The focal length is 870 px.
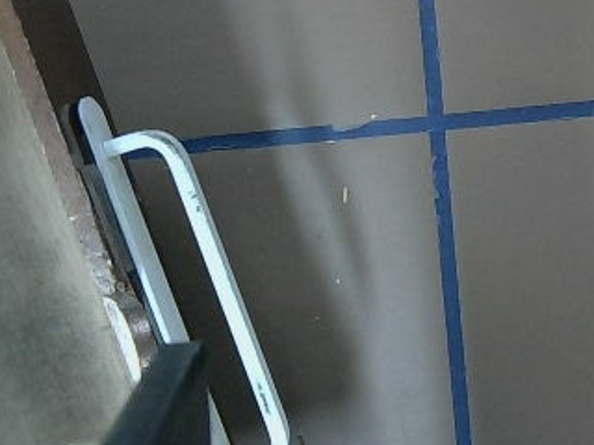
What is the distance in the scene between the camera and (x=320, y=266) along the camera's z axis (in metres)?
0.54

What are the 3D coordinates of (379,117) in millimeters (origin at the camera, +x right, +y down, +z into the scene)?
(50, -63, 521)

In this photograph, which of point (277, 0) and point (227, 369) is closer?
point (277, 0)

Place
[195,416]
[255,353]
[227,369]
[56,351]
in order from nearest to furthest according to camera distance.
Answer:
[195,416] → [255,353] → [56,351] → [227,369]

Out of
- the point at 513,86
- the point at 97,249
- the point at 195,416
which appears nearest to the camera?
the point at 195,416

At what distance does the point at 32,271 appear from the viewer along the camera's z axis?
1.416 feet

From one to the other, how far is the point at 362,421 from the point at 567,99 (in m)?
0.24

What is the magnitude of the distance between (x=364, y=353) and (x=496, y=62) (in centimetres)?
19.7

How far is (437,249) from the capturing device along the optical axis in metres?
0.53

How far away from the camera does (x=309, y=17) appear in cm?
51.6

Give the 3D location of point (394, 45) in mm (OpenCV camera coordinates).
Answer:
(58, -106, 513)

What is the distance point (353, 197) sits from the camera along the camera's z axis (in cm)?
53.1

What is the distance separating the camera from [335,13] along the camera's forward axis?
20.25 inches

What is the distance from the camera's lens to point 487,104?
0.51 metres

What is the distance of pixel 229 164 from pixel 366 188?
0.09 m

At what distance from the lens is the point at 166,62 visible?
0.53 metres

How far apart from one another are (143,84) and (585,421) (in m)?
0.34

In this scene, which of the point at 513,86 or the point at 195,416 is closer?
the point at 195,416

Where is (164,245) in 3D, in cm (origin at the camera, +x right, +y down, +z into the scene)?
(-8.0, 1.4, 55.0)

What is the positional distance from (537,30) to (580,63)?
33 mm

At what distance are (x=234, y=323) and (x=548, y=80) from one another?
0.812 feet

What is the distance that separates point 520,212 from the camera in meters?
0.52

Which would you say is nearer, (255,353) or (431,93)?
(255,353)
